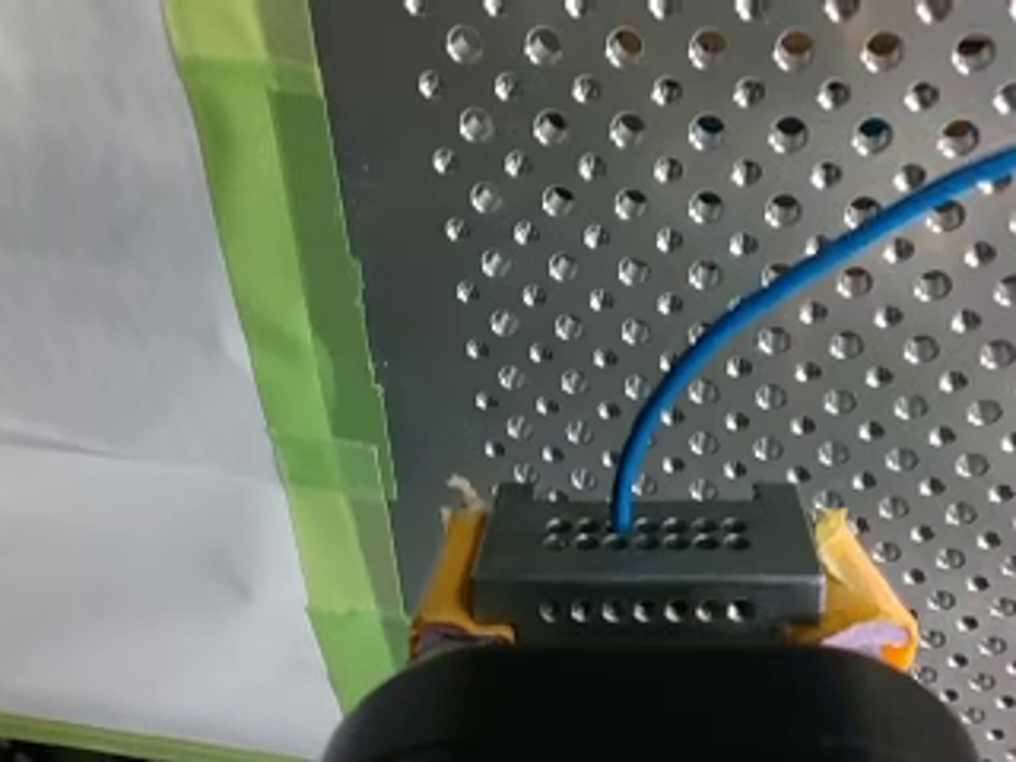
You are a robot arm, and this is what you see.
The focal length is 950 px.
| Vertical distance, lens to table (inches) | 9.1 |
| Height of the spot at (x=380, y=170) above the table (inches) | 0.0 |
